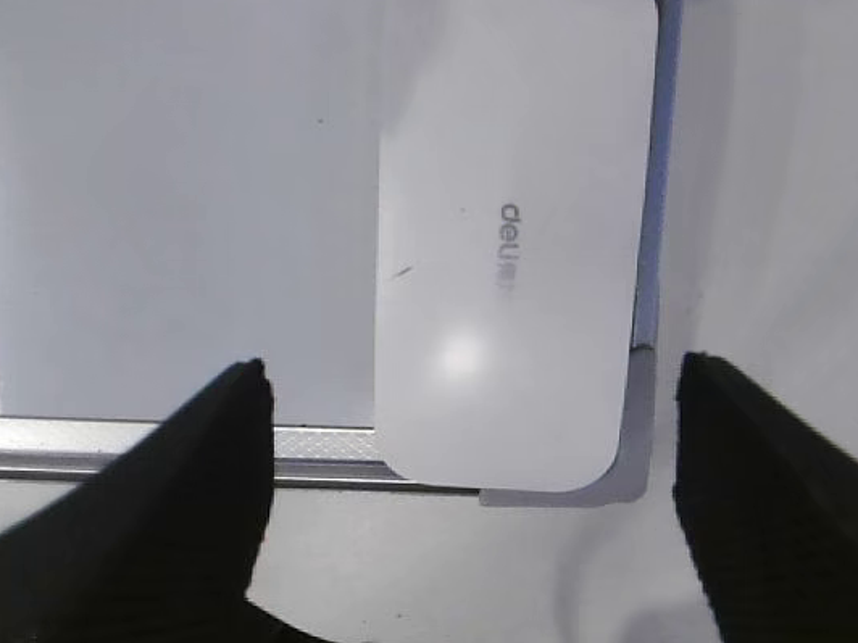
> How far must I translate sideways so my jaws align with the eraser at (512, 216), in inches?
right by 0.4 inches
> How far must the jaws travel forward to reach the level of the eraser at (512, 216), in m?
about 0.066 meters
